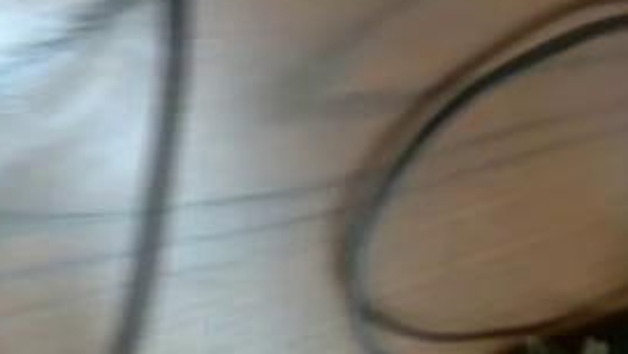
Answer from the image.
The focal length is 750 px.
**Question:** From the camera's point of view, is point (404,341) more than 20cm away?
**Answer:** yes

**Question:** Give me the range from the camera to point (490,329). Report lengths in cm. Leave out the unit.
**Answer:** 30.3

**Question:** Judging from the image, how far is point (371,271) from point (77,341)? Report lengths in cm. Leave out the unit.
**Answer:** 9.7

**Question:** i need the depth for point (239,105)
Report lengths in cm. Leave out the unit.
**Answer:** 19.2

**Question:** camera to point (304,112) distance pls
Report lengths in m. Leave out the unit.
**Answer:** 0.201

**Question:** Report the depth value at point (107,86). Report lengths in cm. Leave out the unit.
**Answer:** 17.3

